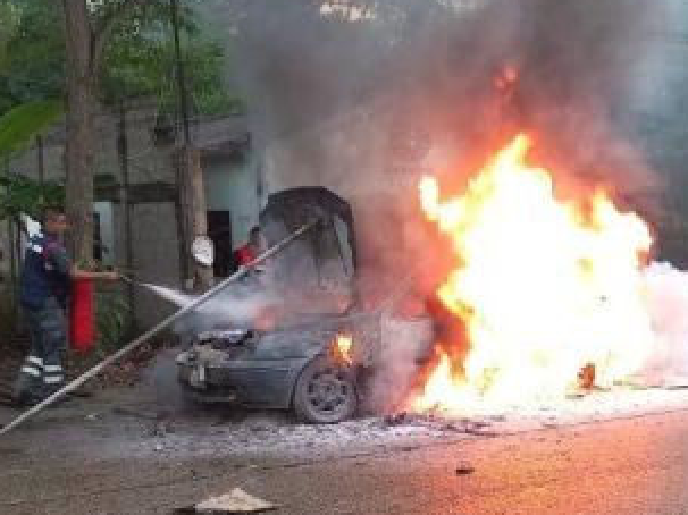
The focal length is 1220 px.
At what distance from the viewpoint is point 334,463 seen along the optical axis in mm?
7141

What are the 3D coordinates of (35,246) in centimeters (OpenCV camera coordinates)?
(-254, -9, 1029)

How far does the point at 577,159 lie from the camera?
10431 mm

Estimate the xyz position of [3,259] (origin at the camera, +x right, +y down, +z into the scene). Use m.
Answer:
(-4.34, 0.04, 15.95)

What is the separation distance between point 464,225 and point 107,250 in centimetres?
843

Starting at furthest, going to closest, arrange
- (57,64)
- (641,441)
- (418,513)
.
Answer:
(57,64)
(641,441)
(418,513)

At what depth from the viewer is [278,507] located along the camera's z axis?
602 cm

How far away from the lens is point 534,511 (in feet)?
18.8

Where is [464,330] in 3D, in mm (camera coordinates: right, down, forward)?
(934, 563, 9371)

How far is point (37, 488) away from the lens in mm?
6752

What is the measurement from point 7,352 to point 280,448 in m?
6.19

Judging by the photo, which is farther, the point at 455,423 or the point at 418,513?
the point at 455,423

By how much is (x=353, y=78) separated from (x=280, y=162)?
1285 mm

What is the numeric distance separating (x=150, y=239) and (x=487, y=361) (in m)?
7.20

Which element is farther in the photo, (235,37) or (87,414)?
(235,37)

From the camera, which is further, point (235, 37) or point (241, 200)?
point (241, 200)

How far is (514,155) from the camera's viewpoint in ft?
33.2

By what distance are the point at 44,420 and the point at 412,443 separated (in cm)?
325

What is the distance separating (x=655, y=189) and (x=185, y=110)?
19.3 feet

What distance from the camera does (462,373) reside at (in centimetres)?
943

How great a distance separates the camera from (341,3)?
11394mm

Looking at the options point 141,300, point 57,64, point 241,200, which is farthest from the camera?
point 57,64

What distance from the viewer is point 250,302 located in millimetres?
9731
